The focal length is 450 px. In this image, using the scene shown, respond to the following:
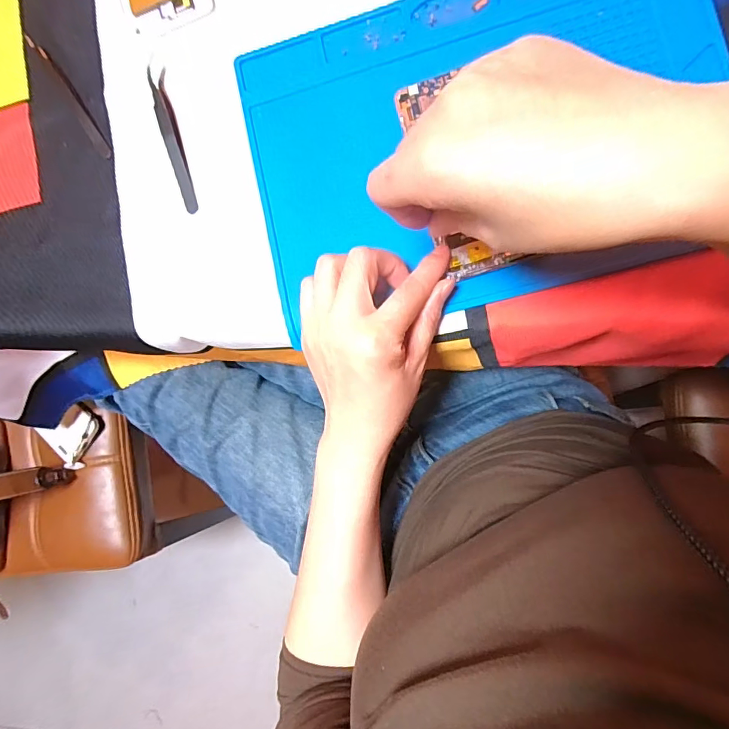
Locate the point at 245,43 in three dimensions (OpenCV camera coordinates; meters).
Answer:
(-0.090, -0.243, 0.372)

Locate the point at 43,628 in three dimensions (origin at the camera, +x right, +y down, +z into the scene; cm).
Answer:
(-81.4, 68.2, 111.6)

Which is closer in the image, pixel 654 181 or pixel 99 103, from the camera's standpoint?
pixel 654 181

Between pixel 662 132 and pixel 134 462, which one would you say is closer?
pixel 662 132

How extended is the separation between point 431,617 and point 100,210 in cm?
37.2

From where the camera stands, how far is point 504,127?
170 mm

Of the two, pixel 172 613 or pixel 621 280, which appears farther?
pixel 172 613

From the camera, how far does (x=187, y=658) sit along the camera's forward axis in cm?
112.0

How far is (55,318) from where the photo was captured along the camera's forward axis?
14.09 inches

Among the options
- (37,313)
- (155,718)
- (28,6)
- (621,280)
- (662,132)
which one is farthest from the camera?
(155,718)

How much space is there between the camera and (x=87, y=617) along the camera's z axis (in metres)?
1.12

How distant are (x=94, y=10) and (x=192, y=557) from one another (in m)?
1.08

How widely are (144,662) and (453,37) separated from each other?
4.678ft

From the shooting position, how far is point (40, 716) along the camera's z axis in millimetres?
1181

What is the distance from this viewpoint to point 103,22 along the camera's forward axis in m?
0.39

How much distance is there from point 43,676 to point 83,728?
7.10 inches

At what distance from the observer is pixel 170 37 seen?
37.3cm

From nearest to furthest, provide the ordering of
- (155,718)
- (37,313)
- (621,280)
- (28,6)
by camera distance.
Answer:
(621,280)
(37,313)
(28,6)
(155,718)

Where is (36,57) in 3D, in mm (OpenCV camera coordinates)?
(-263, -243, 397)

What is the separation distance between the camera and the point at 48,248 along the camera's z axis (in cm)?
37.4

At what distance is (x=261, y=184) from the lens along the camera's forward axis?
0.34 meters

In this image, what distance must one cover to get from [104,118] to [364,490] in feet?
1.15

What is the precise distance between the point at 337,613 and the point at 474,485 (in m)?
0.14
